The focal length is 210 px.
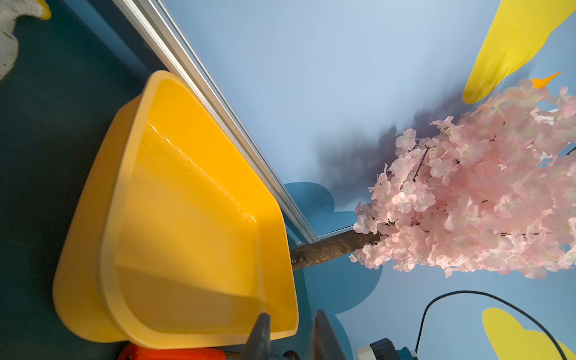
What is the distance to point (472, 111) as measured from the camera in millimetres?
461

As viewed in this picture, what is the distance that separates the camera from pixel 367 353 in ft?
0.846

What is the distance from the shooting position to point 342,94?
0.378 m

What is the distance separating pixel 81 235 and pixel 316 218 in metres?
0.633

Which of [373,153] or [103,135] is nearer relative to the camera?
[103,135]

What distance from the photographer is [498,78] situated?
0.408 metres

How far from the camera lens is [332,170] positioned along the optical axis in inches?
21.07

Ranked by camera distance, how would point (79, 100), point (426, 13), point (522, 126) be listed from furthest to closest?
1. point (522, 126)
2. point (426, 13)
3. point (79, 100)

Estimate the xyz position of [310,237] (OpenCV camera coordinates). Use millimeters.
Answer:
(73, 178, 683)

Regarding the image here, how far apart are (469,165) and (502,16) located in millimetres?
211

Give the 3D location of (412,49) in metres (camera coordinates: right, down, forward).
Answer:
(0.191, -0.186, 0.340)

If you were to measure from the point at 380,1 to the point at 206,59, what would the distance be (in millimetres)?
235

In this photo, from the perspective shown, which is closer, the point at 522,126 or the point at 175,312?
the point at 175,312

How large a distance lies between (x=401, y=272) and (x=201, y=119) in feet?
2.527

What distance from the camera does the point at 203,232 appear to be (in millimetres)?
299

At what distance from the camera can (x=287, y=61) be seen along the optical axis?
317mm

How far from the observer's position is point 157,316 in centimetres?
19.6

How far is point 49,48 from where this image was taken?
191 mm

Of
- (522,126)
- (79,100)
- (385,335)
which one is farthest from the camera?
(385,335)

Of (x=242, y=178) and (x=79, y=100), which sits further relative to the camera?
(x=242, y=178)

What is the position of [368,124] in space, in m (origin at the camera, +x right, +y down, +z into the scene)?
(0.165, -0.103, 0.441)

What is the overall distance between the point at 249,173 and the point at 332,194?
1.057 feet

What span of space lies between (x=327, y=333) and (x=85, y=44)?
0.317m
